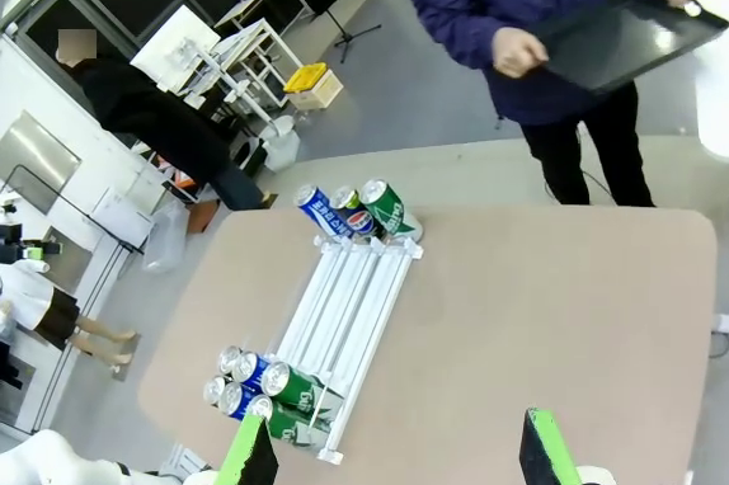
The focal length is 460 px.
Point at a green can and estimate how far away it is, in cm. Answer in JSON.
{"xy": [286, 385], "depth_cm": 59.8}
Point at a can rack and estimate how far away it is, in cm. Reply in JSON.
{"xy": [343, 312], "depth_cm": 80.2}
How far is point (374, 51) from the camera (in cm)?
345.0
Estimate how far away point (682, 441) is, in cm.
44.5
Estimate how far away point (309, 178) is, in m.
2.878
